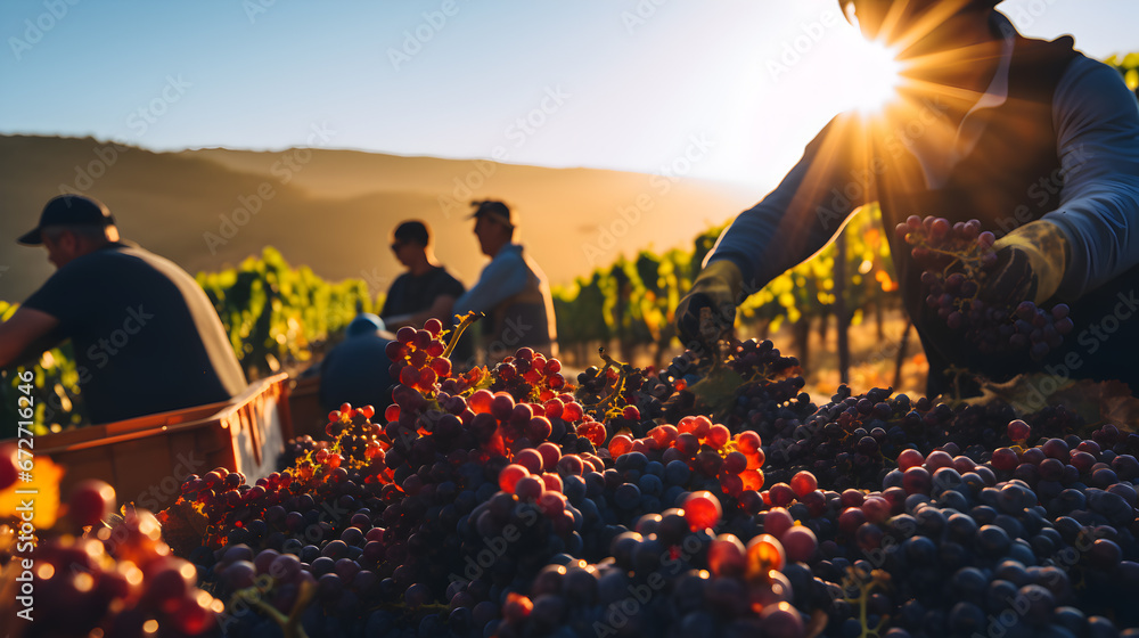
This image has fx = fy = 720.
the grape bunch in hand estimated length	9.6 inches
physical length of the baseball cap located at (67,215)	10.1 inches
the grape bunch in hand distance from lens	35.1 inches
